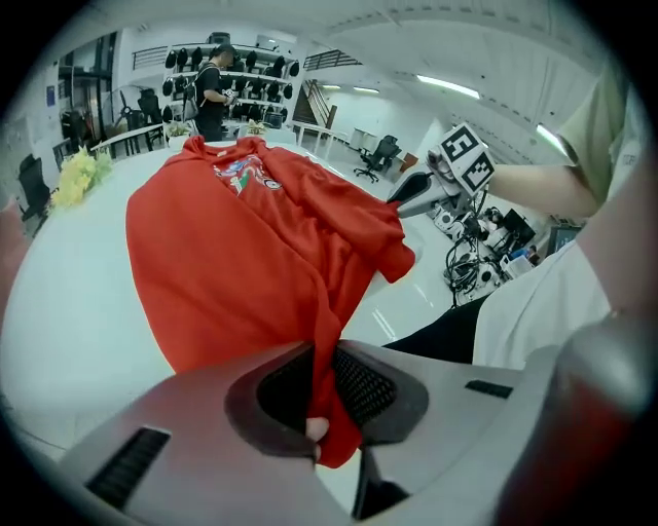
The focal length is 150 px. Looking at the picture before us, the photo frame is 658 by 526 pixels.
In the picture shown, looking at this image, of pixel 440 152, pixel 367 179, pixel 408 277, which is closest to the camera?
pixel 440 152

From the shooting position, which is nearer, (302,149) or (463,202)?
(463,202)

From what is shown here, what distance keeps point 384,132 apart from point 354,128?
125.5 centimetres

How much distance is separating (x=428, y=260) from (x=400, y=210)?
210.7 cm

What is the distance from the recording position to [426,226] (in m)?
2.715

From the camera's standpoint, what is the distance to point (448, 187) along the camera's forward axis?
19.4 centimetres

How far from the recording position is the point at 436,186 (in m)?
0.210

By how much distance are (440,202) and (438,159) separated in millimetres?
73

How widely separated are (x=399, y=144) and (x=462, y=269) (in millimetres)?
4684

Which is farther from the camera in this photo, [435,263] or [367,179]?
[367,179]

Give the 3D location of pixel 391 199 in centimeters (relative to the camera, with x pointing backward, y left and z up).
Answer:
(-27.5, -12.6, 12.4)

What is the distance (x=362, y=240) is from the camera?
188mm

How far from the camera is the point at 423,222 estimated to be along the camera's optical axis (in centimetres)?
280.2

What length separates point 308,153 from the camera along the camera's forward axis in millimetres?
497

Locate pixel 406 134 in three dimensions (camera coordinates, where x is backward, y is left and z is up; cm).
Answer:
(-369.2, -253.2, 407.5)

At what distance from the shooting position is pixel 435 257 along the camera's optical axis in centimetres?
203.7

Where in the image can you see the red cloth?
(248, 248)

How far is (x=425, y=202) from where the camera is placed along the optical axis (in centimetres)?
22.4
